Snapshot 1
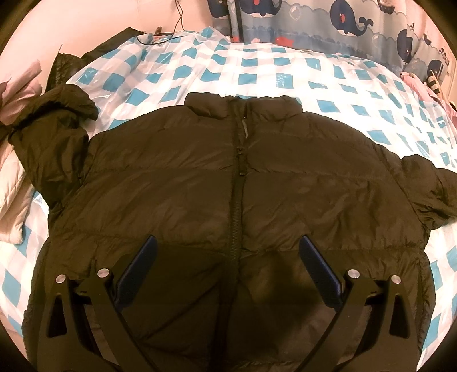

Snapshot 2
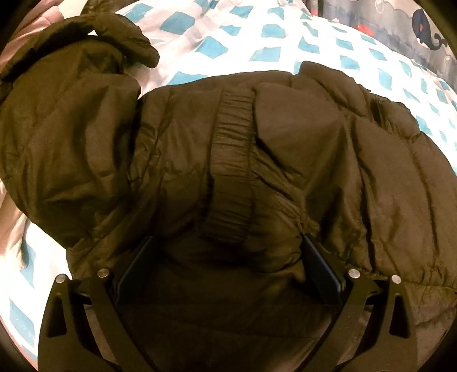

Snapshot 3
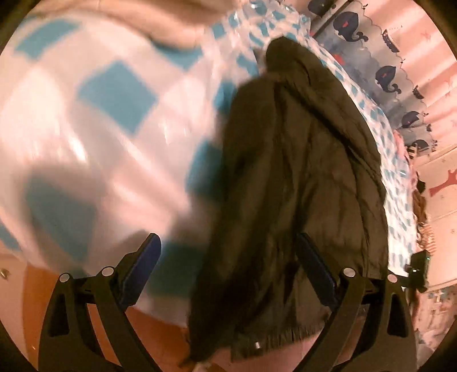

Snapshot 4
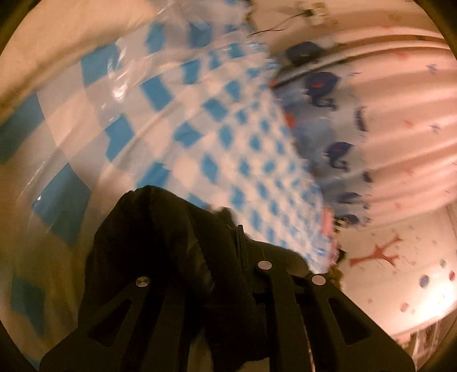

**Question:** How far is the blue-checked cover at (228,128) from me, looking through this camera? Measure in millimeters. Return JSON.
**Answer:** {"estimate_mm": 426}

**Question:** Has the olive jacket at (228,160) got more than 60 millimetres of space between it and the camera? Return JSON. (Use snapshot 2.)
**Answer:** {"estimate": true}

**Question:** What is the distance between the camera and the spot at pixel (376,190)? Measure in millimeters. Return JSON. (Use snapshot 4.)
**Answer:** {"estimate_mm": 1021}

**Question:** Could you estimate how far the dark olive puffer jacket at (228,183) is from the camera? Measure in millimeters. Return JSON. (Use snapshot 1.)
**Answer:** {"estimate_mm": 217}

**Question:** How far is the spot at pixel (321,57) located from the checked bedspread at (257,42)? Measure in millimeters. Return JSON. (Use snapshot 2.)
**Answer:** {"estimate_mm": 153}

